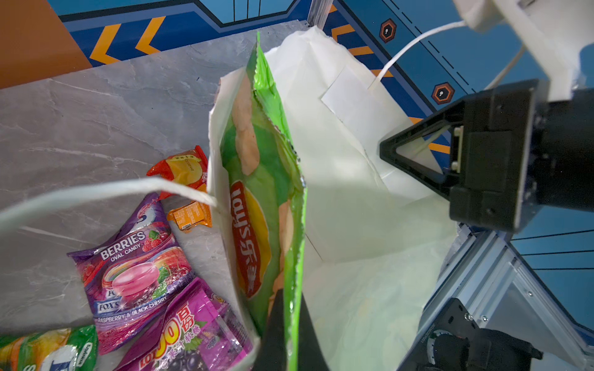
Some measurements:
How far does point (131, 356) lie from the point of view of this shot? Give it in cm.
roughly 25.4 centimetres
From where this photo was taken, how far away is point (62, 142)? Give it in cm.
roughly 35.2 centimetres
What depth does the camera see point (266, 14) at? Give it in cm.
roughly 56.2 centimetres
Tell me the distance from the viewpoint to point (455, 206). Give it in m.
roughly 0.118 metres
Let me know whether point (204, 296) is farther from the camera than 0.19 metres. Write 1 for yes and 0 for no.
1
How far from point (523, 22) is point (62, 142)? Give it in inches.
roughly 22.1 inches
